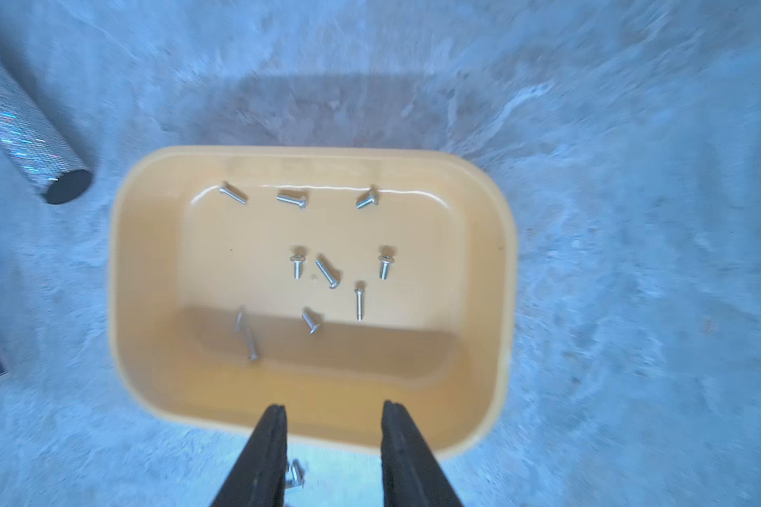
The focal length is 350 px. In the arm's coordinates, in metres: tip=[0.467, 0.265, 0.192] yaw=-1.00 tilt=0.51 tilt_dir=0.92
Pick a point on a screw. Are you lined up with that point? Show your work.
Screw: at (367, 199)
Spot straight below the gripper: (377, 298)
Error right in the picture ≈ -0.007 m
Error up in the picture ≈ 0.069 m
Picture right, in the arm's axes = (cos(yaw), sin(yaw)) = (cos(-1.00), sin(-1.00)) = (0.540, -0.841)
Picture up, in the arm's axes = (-sin(yaw), cos(yaw)) = (0.841, 0.540)
Move = error right × picture right + error up × picture up = -0.007 × (0.540, -0.841) + 0.069 × (0.841, 0.540) = (0.054, 0.043) m
Target = tip + move = (0.467, 0.265) + (0.054, 0.043) = (0.521, 0.308) m
Length of the move = √(0.054² + 0.043²) = 0.069 m
Lined up (within 0.02 m)? 0.069 ≥ 0.02, so no
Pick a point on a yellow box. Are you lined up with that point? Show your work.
Yellow box: at (200, 250)
Spot straight below the gripper: (377, 298)
Error right in the picture ≈ -0.143 m
Error up in the picture ≈ 0.030 m
Picture right, in the arm's axes = (cos(yaw), sin(yaw)) = (cos(-1.00), sin(-1.00)) = (0.540, -0.841)
Picture up, in the arm's axes = (-sin(yaw), cos(yaw)) = (0.841, 0.540)
Move = error right × picture right + error up × picture up = -0.143 × (0.540, -0.841) + 0.030 × (0.841, 0.540) = (-0.052, 0.136) m
Target = tip + move = (0.467, 0.265) + (-0.052, 0.136) = (0.415, 0.401) m
Length of the move = √((-0.052)² + 0.136²) = 0.146 m
Lined up (within 0.02 m)? 0.146 ≥ 0.02, so no
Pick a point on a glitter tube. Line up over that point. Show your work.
Glitter tube: at (66, 180)
Spot straight below the gripper: (377, 298)
Error right in the picture ≈ -0.244 m
Error up in the picture ≈ 0.082 m
Picture right, in the arm's axes = (cos(yaw), sin(yaw)) = (cos(-1.00), sin(-1.00)) = (0.540, -0.841)
Picture up, in the arm's axes = (-sin(yaw), cos(yaw)) = (0.841, 0.540)
Move = error right × picture right + error up × picture up = -0.244 × (0.540, -0.841) + 0.082 × (0.841, 0.540) = (-0.063, 0.249) m
Target = tip + move = (0.467, 0.265) + (-0.063, 0.249) = (0.404, 0.514) m
Length of the move = √((-0.063)² + 0.249²) = 0.257 m
Lined up before moving (within 0.02 m)? 0.257 ≥ 0.02, so no
